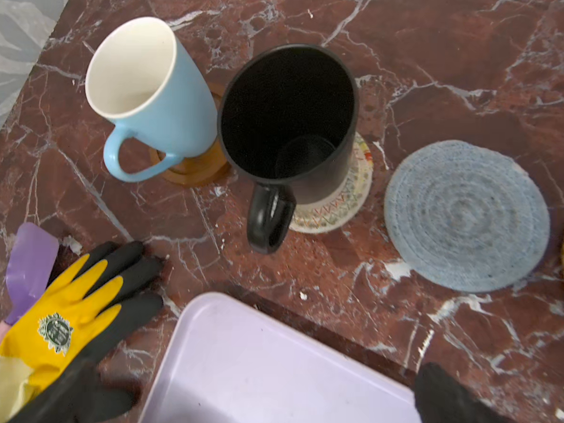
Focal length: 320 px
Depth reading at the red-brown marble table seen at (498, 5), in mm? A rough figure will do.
About 293 millimetres

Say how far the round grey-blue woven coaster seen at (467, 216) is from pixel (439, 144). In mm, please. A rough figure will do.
About 58 millimetres

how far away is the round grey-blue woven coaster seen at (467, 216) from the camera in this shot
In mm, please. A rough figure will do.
About 256 millimetres

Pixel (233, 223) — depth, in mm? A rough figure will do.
About 305 millimetres

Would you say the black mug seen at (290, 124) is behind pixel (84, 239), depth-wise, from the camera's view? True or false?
False

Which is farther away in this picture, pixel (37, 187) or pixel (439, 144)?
Pixel (37, 187)

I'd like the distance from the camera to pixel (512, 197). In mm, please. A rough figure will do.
About 252 millimetres

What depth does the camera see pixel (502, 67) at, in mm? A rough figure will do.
About 280 millimetres

